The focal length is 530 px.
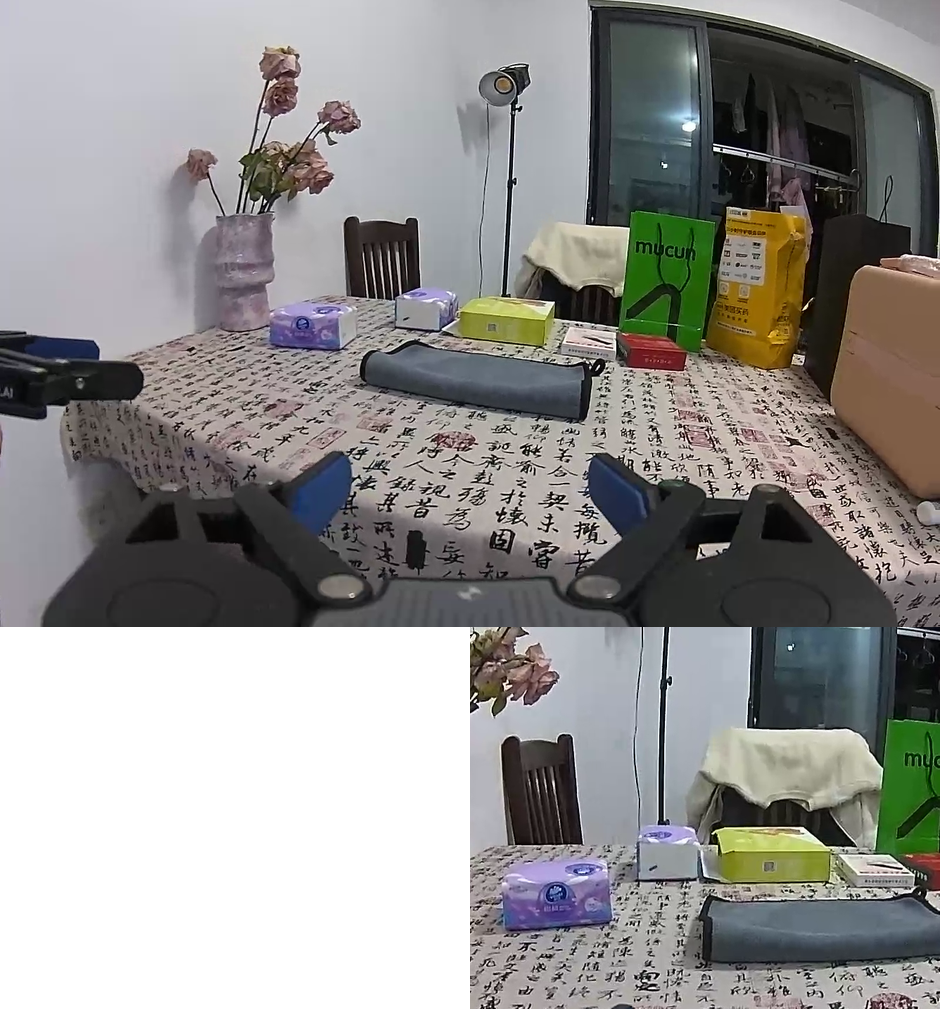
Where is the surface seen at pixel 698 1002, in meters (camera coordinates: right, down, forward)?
(-0.009, 0.157, 0.433)

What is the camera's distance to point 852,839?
5.723ft

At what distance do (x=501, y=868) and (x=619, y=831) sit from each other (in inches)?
48.24

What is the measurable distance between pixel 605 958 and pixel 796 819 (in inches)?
52.02

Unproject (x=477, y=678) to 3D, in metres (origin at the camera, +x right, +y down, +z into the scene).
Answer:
(-0.324, -0.197, 0.670)

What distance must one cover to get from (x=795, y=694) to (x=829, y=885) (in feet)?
5.839

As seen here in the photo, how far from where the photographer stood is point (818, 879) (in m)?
0.803

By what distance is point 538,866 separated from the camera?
2.103ft

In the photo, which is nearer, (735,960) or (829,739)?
(735,960)

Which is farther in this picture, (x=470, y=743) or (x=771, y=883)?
(x=470, y=743)

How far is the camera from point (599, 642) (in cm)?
192.0

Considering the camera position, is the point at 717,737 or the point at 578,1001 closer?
the point at 578,1001

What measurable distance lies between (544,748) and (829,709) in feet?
4.950

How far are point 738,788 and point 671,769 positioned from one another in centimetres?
55.9

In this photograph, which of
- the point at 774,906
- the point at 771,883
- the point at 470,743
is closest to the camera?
the point at 774,906

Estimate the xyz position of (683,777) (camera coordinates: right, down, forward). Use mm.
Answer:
(-92, -167, 2198)

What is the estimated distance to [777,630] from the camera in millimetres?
2356

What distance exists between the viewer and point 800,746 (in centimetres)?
174.6

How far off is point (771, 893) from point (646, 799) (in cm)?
145.9

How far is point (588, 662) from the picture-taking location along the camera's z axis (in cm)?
179.4

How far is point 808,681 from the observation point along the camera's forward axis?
7.888ft

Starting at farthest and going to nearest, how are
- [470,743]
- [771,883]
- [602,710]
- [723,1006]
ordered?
1. [602,710]
2. [470,743]
3. [771,883]
4. [723,1006]

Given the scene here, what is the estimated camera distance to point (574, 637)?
5.334 ft
